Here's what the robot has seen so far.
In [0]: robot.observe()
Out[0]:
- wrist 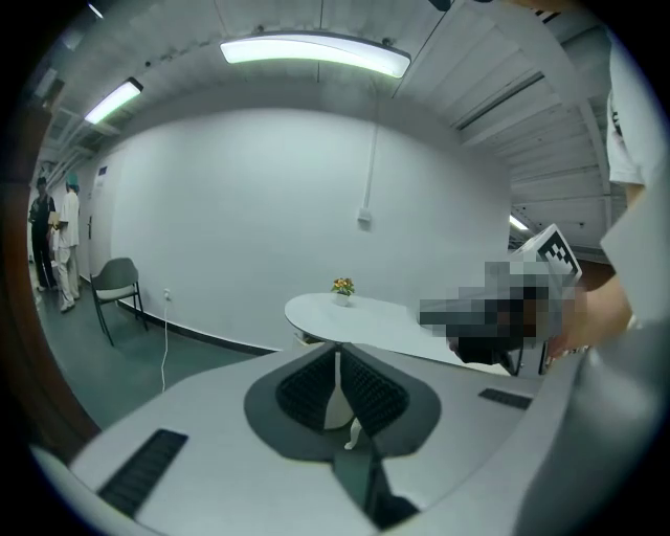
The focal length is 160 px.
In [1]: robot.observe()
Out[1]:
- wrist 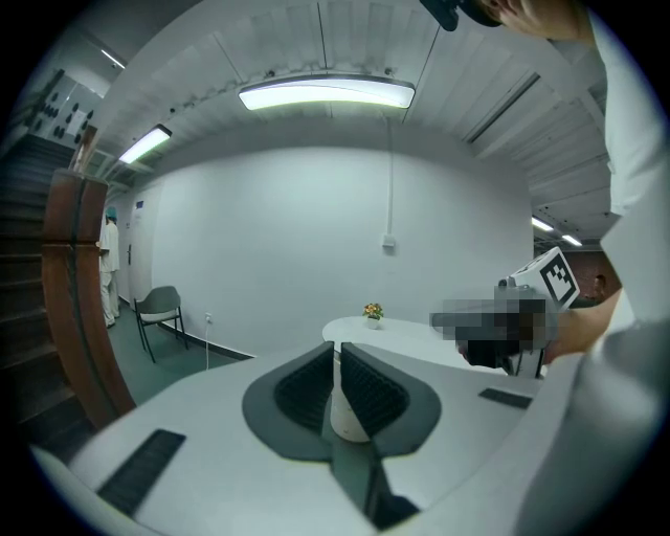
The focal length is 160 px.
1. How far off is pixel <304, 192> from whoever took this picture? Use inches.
54.1
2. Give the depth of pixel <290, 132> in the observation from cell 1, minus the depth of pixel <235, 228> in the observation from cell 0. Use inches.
9.3
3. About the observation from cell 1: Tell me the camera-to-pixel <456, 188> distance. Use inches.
52.9
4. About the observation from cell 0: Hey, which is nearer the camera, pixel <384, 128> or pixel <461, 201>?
pixel <384, 128>
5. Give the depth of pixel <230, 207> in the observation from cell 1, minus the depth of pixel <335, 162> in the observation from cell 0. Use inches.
7.6
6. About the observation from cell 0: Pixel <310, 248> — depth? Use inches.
48.7
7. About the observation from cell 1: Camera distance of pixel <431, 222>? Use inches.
53.1
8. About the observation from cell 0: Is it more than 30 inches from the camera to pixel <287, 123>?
yes
